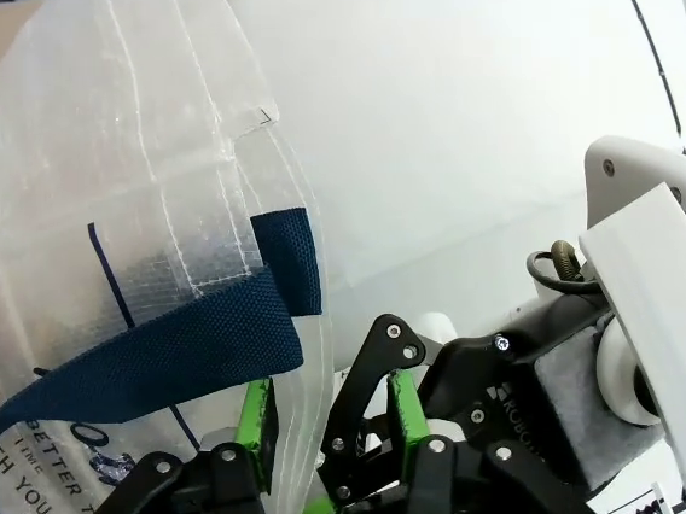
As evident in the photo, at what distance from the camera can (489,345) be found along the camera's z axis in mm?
154

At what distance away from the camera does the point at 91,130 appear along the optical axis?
136mm

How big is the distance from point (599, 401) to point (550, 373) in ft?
0.069

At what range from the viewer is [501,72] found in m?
1.047

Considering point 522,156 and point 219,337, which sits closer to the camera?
point 219,337

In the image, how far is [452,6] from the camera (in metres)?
0.999

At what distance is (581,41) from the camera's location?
3.317 feet

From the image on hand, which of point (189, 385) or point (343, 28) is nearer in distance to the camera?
point (189, 385)

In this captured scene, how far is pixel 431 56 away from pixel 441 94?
4.23 inches

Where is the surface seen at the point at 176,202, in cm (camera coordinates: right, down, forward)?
(-5.5, -1.9, 13.9)

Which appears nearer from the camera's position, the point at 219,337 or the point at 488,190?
the point at 219,337

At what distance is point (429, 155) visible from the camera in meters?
1.156

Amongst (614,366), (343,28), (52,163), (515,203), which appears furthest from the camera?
(515,203)

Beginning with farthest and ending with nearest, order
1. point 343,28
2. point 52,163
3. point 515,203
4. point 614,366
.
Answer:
point 515,203 > point 343,28 > point 52,163 > point 614,366

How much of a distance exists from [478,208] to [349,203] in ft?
1.217

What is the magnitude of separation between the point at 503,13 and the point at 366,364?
1162mm

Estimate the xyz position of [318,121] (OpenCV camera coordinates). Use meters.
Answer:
(-0.069, -0.371, 1.158)

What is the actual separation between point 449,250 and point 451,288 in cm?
12.9

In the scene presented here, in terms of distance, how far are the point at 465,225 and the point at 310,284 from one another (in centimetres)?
116.6

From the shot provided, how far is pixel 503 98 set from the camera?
1.073 meters

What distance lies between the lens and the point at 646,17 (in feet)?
4.112

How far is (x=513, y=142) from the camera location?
44.11 inches

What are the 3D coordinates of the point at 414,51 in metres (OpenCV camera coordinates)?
(0.184, -0.540, 1.051)
